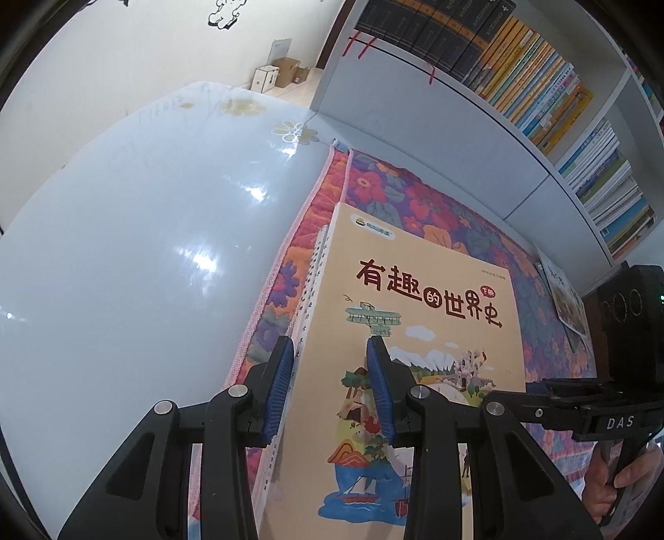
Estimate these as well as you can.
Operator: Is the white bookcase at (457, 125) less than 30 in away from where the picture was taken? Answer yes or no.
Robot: yes
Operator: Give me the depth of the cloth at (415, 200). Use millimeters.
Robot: 336 mm
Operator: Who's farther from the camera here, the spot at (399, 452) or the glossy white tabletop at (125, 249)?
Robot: the glossy white tabletop at (125, 249)
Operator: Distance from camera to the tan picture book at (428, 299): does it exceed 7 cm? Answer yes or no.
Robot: yes
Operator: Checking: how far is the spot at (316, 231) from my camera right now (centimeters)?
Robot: 24.5 cm
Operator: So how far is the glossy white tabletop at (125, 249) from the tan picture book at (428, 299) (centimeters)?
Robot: 24.9 cm
